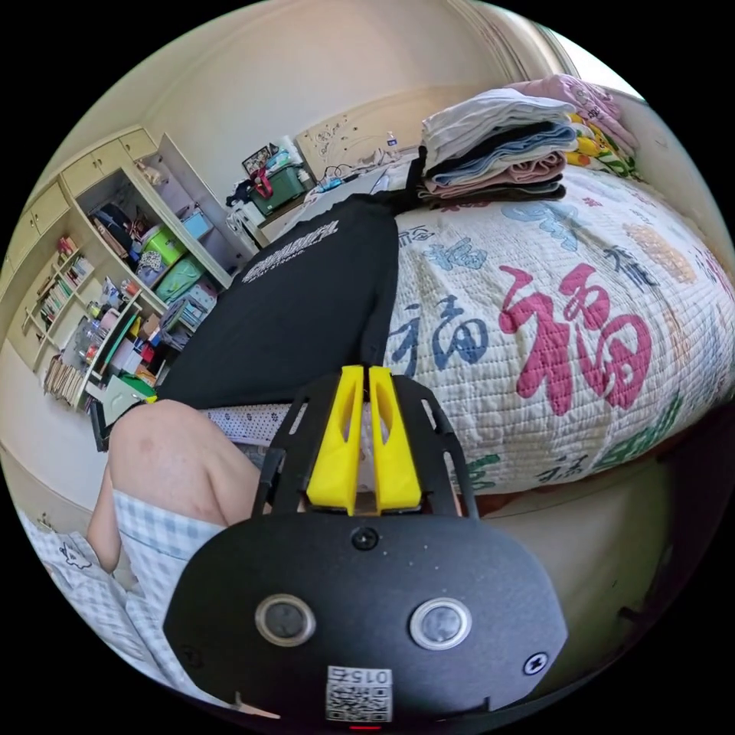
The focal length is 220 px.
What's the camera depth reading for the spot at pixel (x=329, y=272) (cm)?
The spot at pixel (x=329, y=272) has a depth from the camera of 32 cm.
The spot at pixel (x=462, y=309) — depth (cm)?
The camera sees the spot at pixel (x=462, y=309) at a depth of 19 cm.
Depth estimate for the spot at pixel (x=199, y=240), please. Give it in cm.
The scene depth at the spot at pixel (x=199, y=240) is 174 cm.
